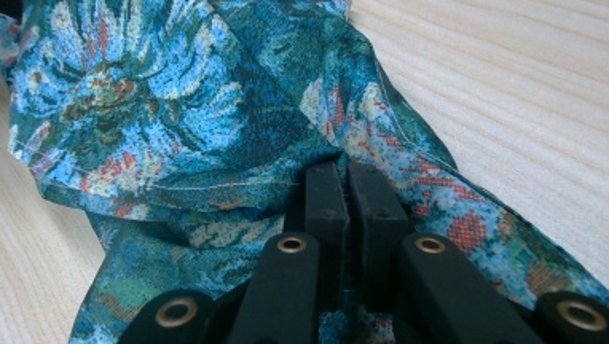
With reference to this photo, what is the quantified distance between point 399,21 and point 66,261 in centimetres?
16.7

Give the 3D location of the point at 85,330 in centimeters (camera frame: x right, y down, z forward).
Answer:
(-5.2, 3.8, 8.4)

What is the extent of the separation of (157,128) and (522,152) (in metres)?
0.116

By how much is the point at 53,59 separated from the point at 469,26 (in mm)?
157

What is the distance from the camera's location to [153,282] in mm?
84

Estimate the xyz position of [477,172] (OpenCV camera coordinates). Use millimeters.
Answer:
(59, 0, 116)

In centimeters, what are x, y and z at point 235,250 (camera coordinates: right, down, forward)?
(-1.7, 1.9, 8.6)

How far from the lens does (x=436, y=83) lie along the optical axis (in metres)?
0.135

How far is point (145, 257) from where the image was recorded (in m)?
0.087

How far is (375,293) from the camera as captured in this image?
0.076m

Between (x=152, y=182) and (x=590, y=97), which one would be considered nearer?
(x=152, y=182)

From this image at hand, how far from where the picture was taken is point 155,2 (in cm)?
10.4

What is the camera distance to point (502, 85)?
0.129 meters

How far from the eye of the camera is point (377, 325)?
0.082 m

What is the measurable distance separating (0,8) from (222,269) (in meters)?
0.167

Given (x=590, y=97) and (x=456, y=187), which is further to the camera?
(x=590, y=97)

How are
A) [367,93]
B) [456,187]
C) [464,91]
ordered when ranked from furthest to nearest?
[464,91]
[367,93]
[456,187]

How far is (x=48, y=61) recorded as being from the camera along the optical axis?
4.40 inches

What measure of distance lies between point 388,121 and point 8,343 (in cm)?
14.6

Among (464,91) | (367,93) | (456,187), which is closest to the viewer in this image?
(456,187)

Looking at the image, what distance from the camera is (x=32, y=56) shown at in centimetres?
11.4

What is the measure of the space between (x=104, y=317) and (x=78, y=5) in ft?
0.324

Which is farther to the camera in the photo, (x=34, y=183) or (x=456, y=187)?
(x=34, y=183)
